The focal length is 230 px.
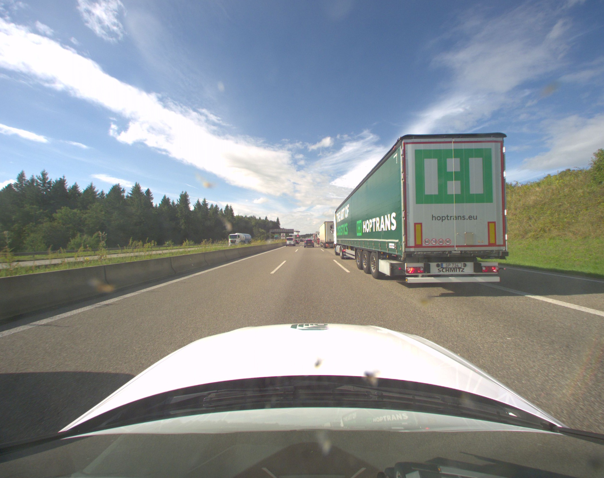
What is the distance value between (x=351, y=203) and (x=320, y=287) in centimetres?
639

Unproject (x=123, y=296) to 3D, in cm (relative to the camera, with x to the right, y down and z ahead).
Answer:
(-530, 168, 657)

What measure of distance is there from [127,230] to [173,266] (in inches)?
3276

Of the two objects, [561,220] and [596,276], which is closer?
[596,276]

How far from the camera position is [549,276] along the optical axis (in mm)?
8120

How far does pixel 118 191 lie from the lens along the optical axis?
74940mm

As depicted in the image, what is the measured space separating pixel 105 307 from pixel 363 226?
8678mm

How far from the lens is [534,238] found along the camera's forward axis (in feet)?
51.8

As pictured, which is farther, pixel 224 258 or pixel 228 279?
pixel 224 258

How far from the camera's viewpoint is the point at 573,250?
41.2ft

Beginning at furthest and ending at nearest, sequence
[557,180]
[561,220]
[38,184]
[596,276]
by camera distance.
[38,184] → [557,180] → [561,220] → [596,276]

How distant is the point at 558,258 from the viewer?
40.9 ft

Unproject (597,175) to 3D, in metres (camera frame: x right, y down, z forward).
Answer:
(20.92, -4.39, 16.26)

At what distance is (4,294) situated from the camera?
16.3ft

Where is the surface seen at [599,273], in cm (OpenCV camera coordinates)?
(1107, 133, 852)

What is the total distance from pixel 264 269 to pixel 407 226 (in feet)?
26.4

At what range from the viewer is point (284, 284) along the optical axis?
7.82 m

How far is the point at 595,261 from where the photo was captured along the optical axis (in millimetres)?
10847

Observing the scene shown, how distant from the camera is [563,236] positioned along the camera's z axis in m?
14.2

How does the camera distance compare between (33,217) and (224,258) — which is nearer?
(224,258)

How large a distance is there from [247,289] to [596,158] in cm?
2614

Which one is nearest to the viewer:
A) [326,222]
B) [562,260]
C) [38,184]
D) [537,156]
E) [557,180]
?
[537,156]

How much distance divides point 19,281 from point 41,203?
4482 inches
